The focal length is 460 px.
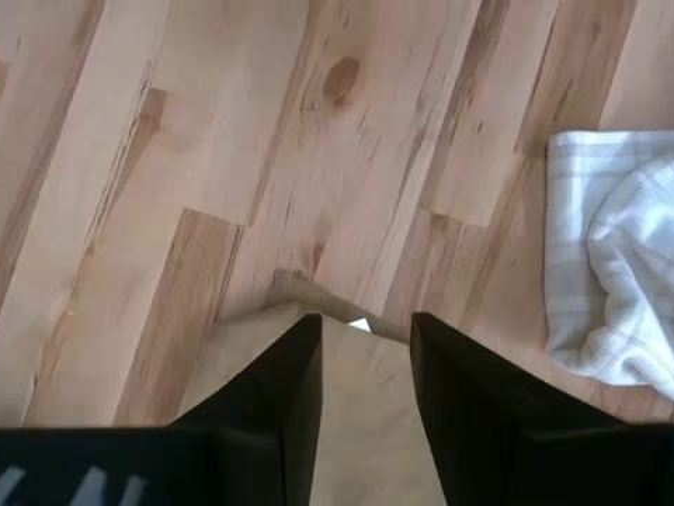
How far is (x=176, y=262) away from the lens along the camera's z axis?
10.62 inches

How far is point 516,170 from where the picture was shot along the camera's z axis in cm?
26.5

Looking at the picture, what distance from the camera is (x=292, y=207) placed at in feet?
0.879

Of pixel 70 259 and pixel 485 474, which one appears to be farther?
pixel 70 259

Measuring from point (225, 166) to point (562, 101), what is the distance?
0.656 ft

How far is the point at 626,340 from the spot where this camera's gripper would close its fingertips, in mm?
168

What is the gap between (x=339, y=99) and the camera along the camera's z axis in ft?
0.880

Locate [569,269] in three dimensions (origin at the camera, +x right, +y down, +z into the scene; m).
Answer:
(0.133, 0.009, 0.262)

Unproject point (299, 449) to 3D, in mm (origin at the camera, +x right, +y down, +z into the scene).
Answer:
(-6, 31, 72)

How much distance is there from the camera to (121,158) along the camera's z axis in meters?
0.271

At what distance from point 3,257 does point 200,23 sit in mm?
187

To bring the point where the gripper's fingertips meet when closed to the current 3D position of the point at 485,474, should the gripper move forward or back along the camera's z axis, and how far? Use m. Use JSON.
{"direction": "back", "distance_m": 0.043}

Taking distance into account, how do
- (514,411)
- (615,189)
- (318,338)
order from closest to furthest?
(514,411), (318,338), (615,189)

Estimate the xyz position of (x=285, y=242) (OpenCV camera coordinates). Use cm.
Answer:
(-3.0, -0.6, 26.8)

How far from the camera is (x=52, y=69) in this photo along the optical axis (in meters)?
0.272

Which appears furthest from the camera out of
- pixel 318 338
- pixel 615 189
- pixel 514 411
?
pixel 615 189

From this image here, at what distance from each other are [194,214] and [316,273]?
3.19 inches

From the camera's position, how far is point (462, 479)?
0.075 meters

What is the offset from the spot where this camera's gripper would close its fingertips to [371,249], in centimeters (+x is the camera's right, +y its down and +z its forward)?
(1.2, -2.1, 15.7)

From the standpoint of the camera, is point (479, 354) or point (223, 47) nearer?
point (479, 354)

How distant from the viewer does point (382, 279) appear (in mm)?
266

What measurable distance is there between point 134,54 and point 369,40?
14.2cm

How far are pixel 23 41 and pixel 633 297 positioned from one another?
1.224 ft

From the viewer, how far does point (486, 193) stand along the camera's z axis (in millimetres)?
265

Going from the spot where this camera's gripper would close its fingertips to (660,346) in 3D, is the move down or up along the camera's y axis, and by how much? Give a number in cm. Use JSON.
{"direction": "down", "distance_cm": 2.6}

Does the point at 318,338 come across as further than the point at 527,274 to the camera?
No
